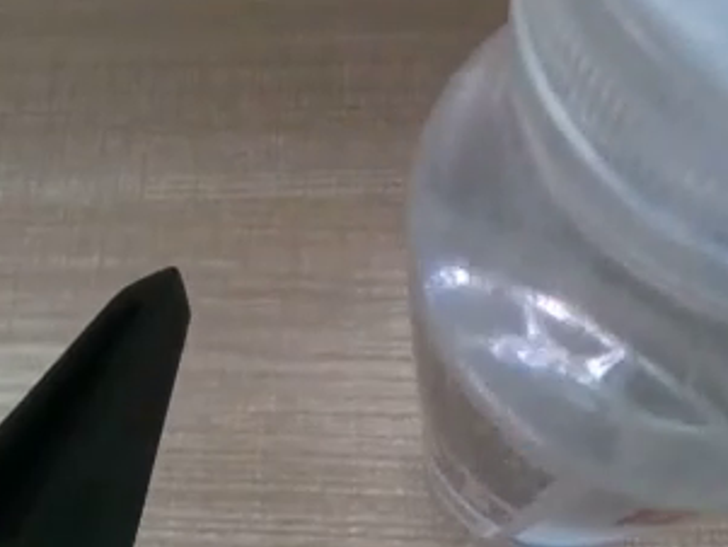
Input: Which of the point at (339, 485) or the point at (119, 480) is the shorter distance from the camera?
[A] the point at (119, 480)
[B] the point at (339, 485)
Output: [A]
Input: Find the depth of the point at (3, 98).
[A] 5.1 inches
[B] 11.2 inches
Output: [B]
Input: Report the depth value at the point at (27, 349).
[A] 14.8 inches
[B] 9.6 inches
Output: [B]
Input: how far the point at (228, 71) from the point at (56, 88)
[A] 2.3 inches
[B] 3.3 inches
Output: [A]
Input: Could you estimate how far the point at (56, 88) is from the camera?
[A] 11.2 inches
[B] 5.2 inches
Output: [A]
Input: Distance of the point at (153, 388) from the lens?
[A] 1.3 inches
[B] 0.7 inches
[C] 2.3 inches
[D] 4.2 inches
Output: [D]
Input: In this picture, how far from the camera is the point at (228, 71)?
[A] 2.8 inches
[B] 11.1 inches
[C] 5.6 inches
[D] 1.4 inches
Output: [B]
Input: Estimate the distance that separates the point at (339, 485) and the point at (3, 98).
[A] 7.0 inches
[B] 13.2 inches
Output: [A]
